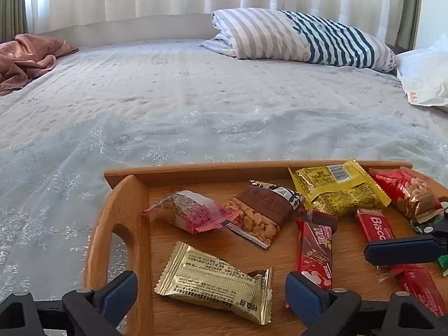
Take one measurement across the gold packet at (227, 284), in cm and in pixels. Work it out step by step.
Real size ~ 7.2 cm
Endpoints: (165, 266), (271, 298)
Size in the image = sqrt((271 - 165)**2 + (298 - 266)**2) = 111 px
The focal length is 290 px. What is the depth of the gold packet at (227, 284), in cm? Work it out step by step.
Distance = focal length * real size / size in the image = 290 * 7.2 / 111 = 18.8 cm
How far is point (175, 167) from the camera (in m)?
0.271
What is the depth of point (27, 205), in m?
0.236
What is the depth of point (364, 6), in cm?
121.8
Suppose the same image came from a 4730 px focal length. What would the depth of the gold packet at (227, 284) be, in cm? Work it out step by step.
Distance = focal length * real size / size in the image = 4730 * 7.2 / 111 = 306.8 cm
